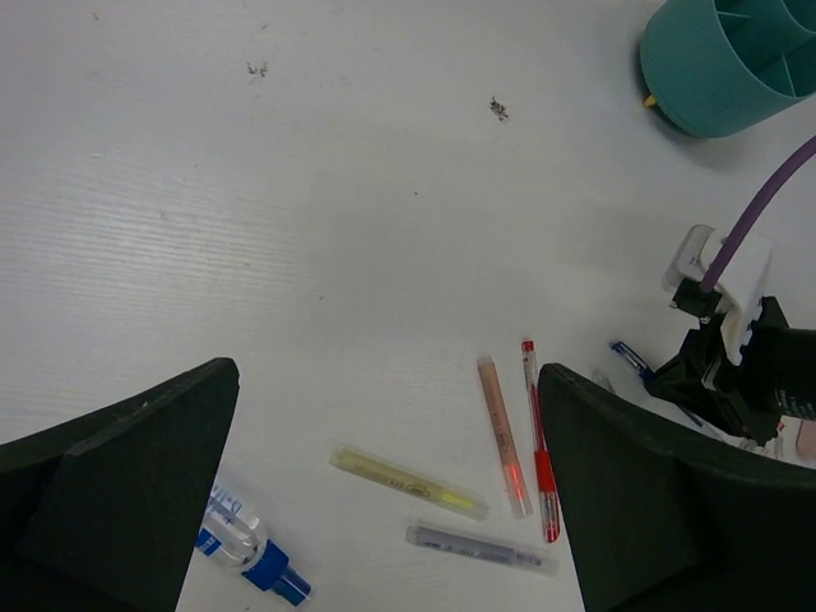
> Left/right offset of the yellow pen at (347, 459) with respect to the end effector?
left by 31 mm
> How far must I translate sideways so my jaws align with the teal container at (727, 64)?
right by 272 mm
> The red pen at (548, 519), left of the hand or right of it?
right
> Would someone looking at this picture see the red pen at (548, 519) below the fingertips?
yes
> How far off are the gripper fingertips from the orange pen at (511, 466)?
249 mm
